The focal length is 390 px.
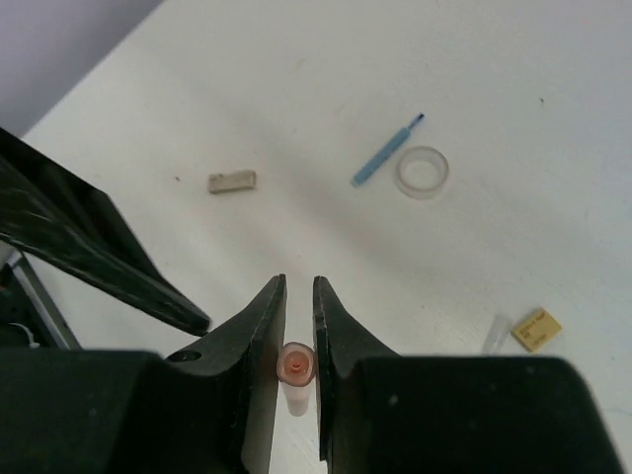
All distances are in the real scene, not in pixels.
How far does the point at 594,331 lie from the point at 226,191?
381 mm

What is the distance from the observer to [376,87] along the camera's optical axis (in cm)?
43.6

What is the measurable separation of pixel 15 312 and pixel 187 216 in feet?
0.74

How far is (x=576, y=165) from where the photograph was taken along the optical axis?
0.36 metres

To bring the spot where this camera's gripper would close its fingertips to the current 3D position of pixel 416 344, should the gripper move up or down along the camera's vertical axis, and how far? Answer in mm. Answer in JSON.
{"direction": "down", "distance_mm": 76}

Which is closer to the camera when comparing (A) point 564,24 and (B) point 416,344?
(B) point 416,344

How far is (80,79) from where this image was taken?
59.8 centimetres

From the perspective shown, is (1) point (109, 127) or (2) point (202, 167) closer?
(2) point (202, 167)

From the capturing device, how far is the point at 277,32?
1.615 feet

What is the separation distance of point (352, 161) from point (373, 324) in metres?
0.17

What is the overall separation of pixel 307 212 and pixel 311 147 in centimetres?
7.8

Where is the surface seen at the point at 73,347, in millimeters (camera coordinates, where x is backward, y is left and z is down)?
(-432, 274, 118)

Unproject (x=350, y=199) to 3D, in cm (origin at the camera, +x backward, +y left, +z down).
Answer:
(-40.6, -3.5, -4.5)

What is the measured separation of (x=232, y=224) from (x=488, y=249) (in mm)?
265

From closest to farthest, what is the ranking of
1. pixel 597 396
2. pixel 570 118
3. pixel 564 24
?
pixel 597 396
pixel 570 118
pixel 564 24

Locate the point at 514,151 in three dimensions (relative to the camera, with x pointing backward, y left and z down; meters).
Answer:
(-0.380, -0.196, -0.090)

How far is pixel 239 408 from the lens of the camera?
0.06 metres

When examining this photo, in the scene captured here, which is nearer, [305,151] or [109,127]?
[305,151]

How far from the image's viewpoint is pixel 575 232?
1.137 feet

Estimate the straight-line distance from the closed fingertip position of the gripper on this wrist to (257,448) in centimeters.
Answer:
7.6

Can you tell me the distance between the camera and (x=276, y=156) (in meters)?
0.44

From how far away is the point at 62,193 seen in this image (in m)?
0.13

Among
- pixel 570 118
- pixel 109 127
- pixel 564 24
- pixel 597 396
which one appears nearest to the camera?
pixel 597 396

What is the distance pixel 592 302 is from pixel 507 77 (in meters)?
0.24

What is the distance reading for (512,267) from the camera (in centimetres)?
35.1

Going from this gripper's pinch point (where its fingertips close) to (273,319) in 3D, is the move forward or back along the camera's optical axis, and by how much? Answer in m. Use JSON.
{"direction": "back", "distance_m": 0.047}

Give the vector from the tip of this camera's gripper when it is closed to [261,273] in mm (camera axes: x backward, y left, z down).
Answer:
(-258, 52, 15)
